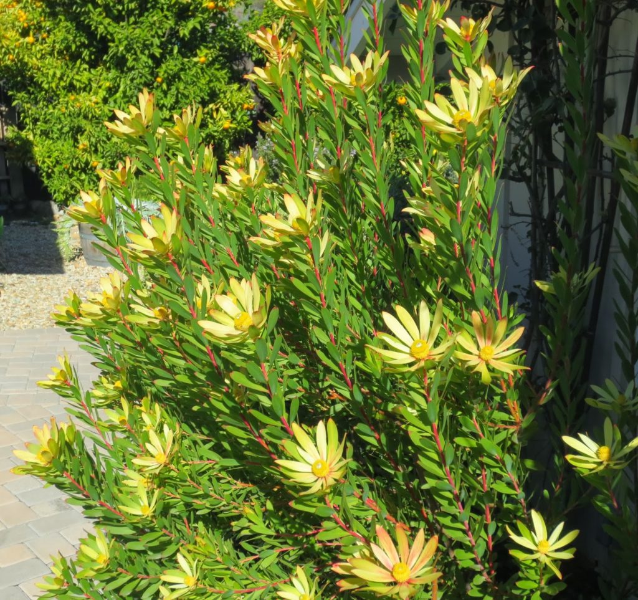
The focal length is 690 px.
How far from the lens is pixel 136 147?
192 centimetres

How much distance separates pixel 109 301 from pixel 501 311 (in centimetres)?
107

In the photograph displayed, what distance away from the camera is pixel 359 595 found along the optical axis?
4.62 feet

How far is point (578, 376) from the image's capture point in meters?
1.41

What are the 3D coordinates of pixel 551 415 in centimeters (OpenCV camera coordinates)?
(70, 35, 210)

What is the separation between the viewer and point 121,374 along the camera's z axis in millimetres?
2066

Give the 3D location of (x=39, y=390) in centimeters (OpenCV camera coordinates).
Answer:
(-244, 79, 607)

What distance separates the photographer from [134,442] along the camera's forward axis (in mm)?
1834

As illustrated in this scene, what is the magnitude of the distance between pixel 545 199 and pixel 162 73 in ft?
26.4

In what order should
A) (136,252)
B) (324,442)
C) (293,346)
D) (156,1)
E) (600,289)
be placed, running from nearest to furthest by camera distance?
(324,442) → (136,252) → (293,346) → (600,289) → (156,1)

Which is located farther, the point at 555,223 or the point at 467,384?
the point at 555,223

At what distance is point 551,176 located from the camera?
98.8 inches

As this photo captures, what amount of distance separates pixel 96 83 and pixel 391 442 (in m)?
9.77

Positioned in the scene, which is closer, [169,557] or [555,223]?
[169,557]

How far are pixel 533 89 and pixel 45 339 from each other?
6408 millimetres

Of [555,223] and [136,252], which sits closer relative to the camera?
[136,252]

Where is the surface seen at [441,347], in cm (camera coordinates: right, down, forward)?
(20, 8, 112)

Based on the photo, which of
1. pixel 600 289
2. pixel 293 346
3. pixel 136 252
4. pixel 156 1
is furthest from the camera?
pixel 156 1

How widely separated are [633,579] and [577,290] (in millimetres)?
577

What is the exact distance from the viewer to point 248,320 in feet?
3.96

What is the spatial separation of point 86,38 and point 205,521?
388 inches

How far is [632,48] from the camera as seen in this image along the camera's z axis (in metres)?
2.28

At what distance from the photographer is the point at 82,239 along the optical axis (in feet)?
33.7
